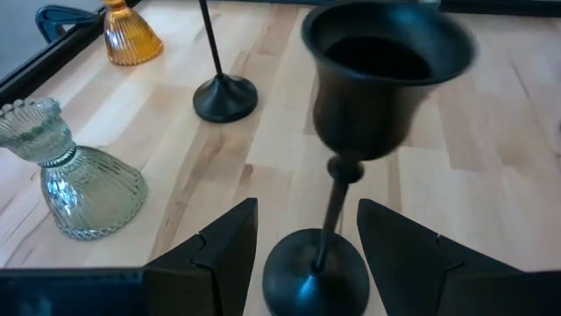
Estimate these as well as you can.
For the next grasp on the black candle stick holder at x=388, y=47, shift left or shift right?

right

